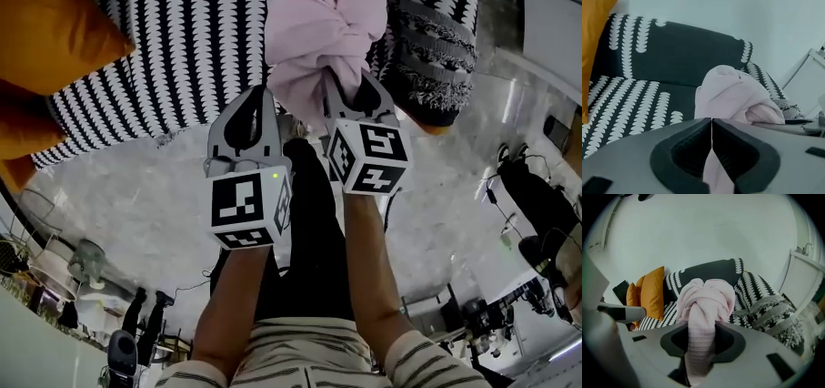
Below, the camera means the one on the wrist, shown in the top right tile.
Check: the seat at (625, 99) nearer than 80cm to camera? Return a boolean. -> true
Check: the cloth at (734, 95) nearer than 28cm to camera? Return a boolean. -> true
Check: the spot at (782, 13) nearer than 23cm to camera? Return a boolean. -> false
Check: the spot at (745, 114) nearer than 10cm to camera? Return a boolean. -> false
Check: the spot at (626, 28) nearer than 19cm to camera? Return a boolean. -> false
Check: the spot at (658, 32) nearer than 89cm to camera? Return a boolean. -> true
